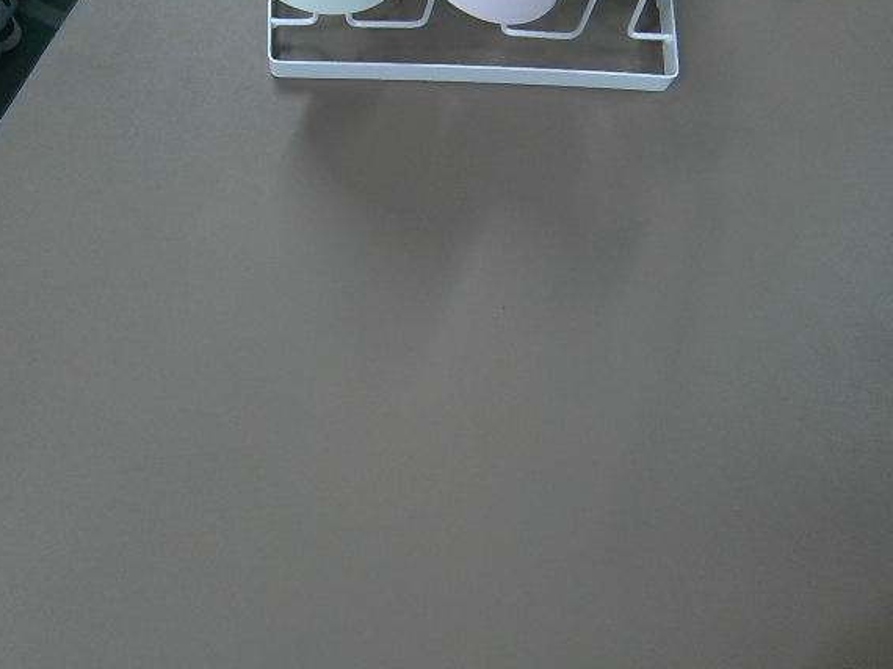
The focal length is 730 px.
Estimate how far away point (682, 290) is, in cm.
39.3
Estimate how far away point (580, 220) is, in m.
0.397
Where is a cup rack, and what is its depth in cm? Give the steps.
Location: (616, 41)
Edges: (268, 22), (676, 22)
Size in the image = 676 - 268 = 408 px
Real size ≈ 23.1 cm
Depth = focal length × real size / size in the image = 730 × 23.1 / 408 = 41.3 cm
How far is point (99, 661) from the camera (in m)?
0.331
